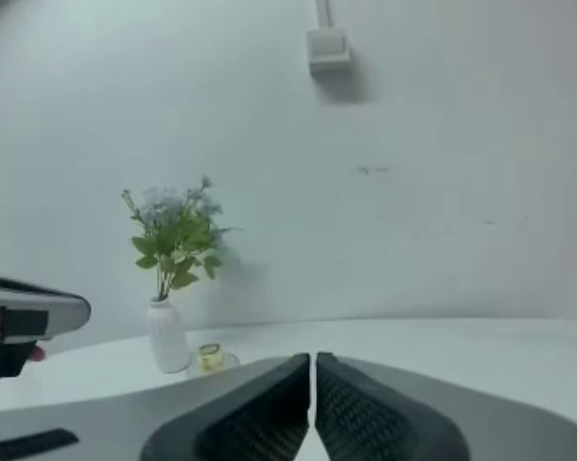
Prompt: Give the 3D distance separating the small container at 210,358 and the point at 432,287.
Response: 458 mm

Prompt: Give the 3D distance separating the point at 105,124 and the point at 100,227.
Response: 257 mm

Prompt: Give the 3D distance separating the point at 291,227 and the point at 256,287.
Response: 150 mm

